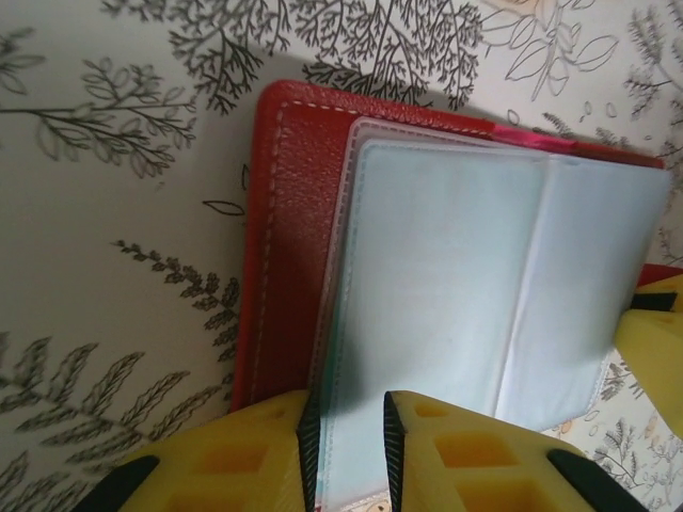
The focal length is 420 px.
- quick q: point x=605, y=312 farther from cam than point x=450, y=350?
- yes
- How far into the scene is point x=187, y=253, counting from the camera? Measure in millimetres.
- around 77mm
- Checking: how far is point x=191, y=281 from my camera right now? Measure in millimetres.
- around 78mm
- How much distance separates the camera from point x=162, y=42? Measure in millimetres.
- around 66mm
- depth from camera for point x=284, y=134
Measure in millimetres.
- around 73mm
